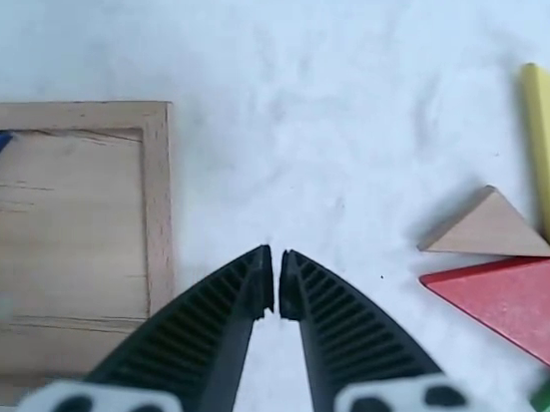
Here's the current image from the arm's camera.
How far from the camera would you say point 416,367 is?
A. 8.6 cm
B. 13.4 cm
A.
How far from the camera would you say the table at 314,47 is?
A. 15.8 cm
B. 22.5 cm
A.
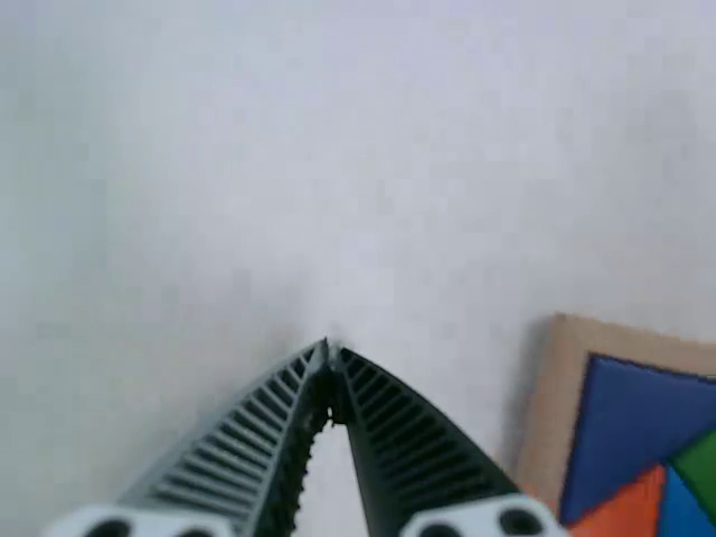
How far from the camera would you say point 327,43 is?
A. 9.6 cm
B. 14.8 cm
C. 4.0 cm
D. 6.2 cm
B.
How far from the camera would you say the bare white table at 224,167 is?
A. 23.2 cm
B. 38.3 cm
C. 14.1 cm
C.
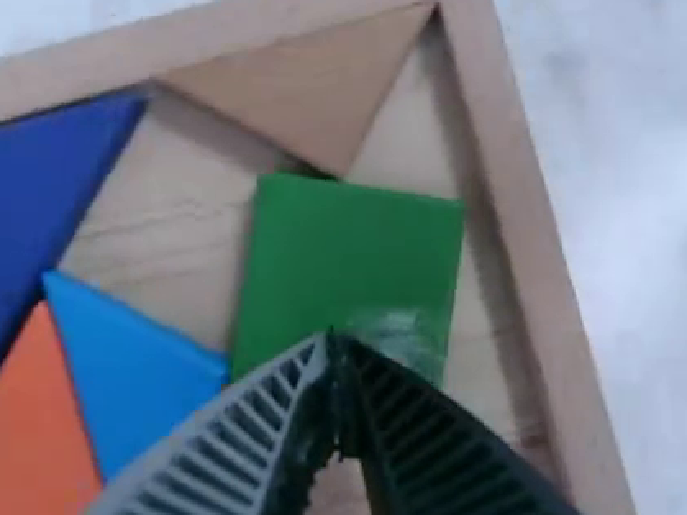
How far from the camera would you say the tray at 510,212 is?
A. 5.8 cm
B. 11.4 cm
B.
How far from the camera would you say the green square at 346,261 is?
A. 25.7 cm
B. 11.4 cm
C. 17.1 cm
B.
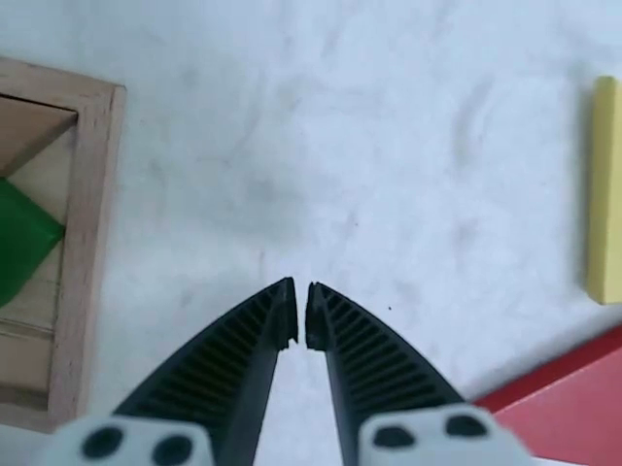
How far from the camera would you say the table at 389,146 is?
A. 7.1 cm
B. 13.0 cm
B.
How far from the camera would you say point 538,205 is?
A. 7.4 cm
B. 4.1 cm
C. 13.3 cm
C.
